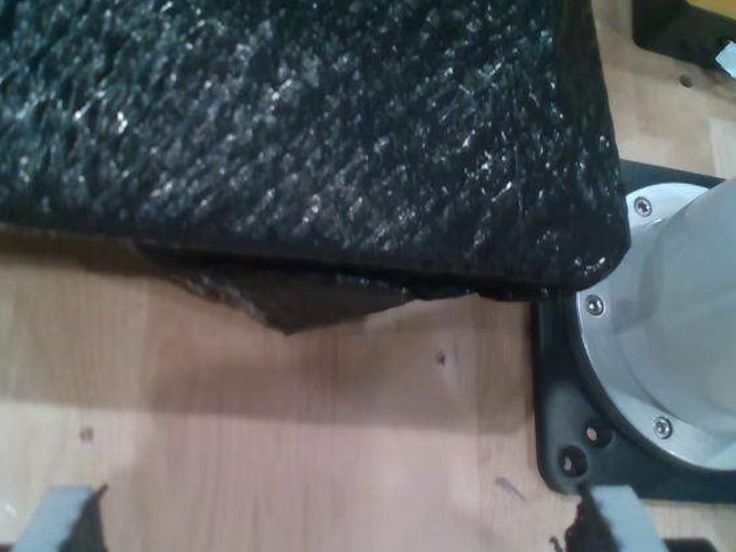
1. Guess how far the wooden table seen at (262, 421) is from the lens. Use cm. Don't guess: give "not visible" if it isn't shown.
Around 28.2 cm.
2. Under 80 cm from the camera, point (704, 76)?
Yes
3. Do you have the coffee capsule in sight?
No
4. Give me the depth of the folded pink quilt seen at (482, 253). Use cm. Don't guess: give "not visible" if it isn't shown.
not visible
